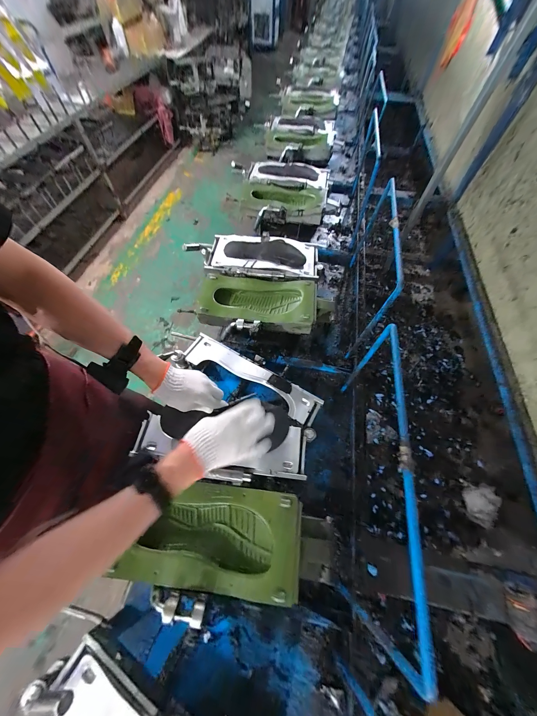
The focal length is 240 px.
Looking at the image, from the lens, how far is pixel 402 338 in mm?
1806

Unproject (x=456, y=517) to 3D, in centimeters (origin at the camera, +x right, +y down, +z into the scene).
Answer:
(99.4, 84.2, 127.0)

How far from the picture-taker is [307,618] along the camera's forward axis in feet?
1.701

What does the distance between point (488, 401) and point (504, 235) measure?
1.058 metres

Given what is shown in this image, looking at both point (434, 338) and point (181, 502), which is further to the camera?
point (434, 338)

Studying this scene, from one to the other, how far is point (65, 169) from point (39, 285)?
8.212 feet

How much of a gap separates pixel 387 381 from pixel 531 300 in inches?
31.47

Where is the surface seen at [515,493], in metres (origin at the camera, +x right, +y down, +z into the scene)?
(1.335, 0.730, 1.296)

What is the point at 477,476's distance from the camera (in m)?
1.402

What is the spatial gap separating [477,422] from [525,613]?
119.1 cm

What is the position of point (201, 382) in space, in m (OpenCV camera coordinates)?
(-0.145, 0.053, 0.518)

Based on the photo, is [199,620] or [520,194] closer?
[199,620]

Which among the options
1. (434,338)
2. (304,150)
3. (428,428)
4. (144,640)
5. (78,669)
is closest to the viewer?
(78,669)

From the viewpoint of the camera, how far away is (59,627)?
1.024m

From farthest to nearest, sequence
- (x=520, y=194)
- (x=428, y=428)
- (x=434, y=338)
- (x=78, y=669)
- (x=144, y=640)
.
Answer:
(x=434, y=338), (x=428, y=428), (x=520, y=194), (x=144, y=640), (x=78, y=669)

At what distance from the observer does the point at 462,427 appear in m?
1.521

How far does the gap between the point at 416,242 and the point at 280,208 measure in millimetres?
1911

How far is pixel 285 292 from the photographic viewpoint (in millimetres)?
815

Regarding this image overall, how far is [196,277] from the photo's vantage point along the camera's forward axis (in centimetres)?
205.0

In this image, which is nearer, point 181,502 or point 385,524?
point 181,502

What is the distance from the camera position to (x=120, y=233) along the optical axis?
2330mm

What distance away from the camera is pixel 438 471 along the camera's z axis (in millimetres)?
1393

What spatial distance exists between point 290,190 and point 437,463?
168.7cm
